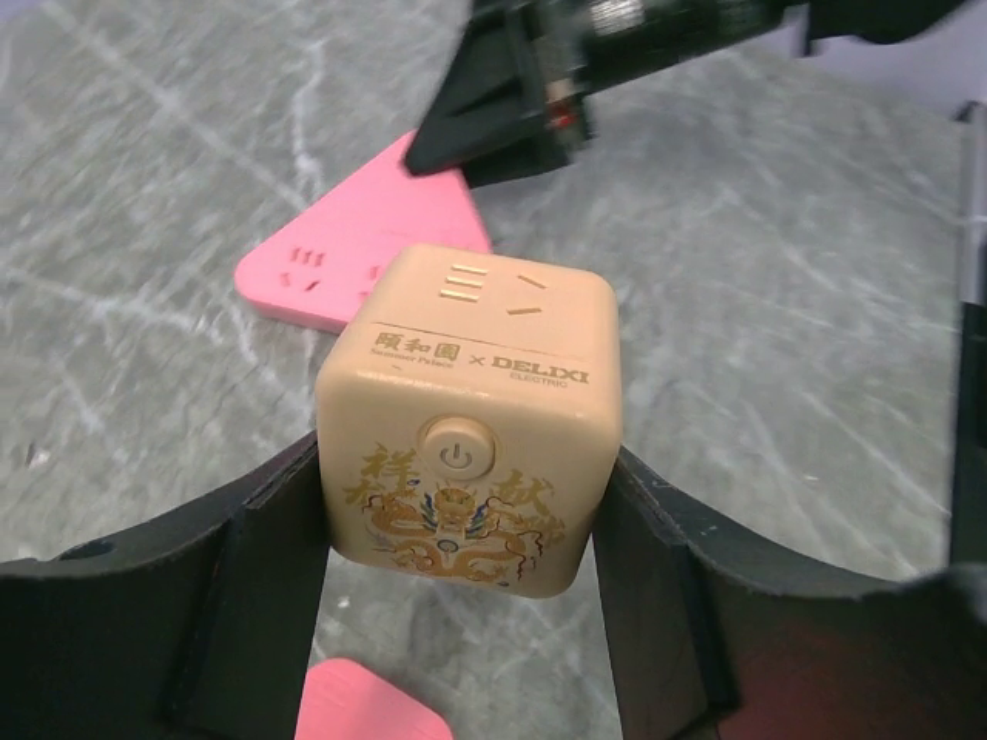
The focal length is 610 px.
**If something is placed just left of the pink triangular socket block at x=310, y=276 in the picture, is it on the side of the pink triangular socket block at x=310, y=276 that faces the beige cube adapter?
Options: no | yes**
no

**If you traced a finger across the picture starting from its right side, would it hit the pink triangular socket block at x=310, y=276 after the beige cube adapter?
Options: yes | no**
yes

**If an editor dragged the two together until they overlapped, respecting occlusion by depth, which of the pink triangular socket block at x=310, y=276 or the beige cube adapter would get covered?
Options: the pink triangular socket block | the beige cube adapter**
the pink triangular socket block

